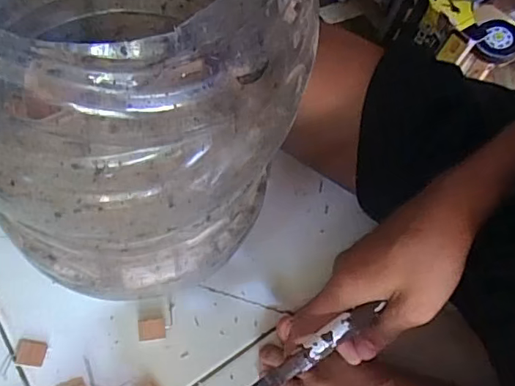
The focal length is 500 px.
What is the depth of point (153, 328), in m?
0.46
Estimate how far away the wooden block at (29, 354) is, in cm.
45.0
